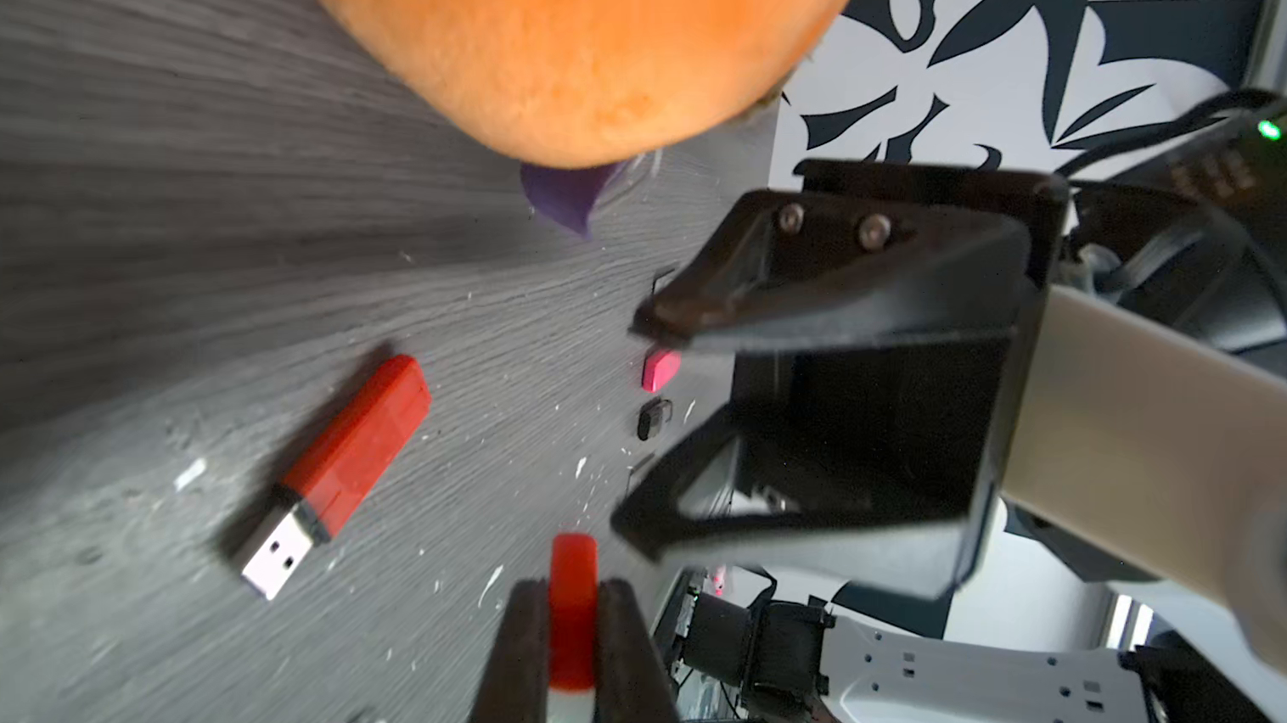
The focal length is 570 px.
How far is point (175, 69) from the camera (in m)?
0.085
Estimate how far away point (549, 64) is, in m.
0.077
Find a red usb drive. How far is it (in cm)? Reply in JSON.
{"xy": [334, 475], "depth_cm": 11.9}
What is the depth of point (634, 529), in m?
0.110
